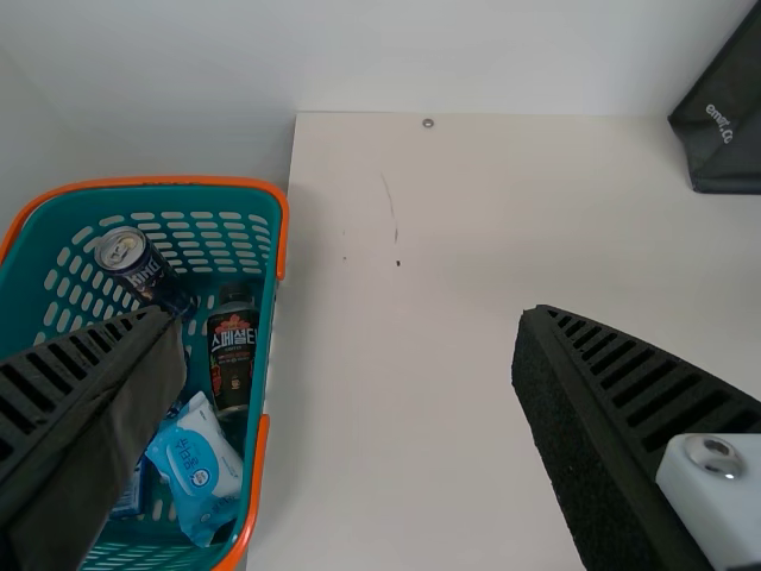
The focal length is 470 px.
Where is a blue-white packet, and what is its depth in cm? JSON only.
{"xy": [192, 455], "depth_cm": 48.8}
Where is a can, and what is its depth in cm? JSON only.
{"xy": [127, 256], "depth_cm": 48.9}
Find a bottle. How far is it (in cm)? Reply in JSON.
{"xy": [233, 321], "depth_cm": 54.3}
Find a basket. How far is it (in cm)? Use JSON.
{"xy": [218, 226], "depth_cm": 54.8}
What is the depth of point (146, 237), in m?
0.506
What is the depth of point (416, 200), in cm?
53.8
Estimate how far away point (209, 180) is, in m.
0.494
